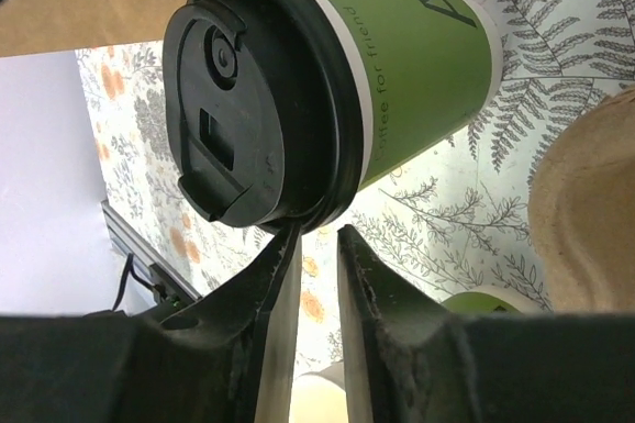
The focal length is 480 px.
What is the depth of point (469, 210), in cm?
23.8
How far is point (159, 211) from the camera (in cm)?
59.5
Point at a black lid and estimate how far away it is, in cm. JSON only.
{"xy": [259, 86], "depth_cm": 12.4}
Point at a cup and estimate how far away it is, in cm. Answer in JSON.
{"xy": [331, 71], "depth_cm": 12.3}
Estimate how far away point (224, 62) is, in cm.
13.8
